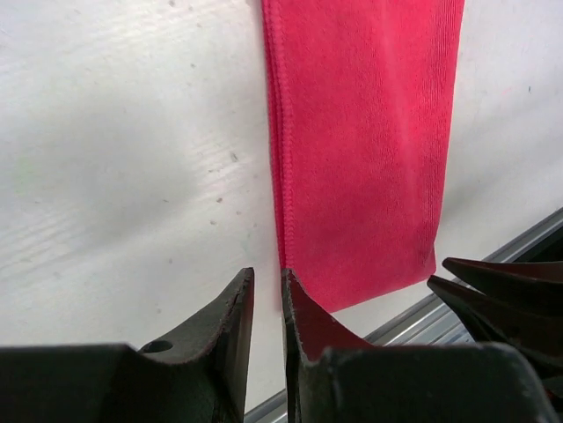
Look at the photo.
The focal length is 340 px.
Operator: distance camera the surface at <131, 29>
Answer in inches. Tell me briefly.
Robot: In camera coordinates, the surface at <131, 29> has a depth of 6.7 inches.
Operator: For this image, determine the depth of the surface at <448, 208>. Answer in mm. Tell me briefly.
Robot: Relative to the camera, the surface at <448, 208> sits at a depth of 320 millimeters.
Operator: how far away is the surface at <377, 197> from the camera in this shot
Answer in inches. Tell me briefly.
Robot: Looking through the camera, the surface at <377, 197> is about 10.4 inches away.
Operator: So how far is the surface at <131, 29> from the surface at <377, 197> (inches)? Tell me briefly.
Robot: The surface at <377, 197> lies at a distance from the surface at <131, 29> of about 7.6 inches.
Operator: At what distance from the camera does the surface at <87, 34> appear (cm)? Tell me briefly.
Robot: Along the camera's viewing axis, the surface at <87, 34> is 16.4 centimeters out.
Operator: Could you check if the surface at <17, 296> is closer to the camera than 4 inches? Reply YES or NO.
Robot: NO.
